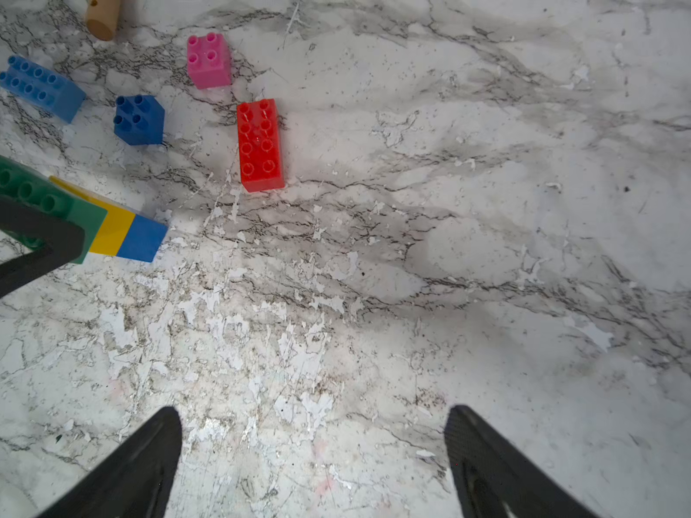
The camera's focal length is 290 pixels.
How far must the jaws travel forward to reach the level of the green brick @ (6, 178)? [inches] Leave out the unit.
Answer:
3.3
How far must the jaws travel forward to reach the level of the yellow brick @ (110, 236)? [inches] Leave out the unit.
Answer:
4.6
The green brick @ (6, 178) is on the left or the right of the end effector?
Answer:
left
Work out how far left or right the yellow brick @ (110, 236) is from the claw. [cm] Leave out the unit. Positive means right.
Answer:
-13.0
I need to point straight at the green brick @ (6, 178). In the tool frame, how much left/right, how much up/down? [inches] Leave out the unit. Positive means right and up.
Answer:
-5.9, 2.2
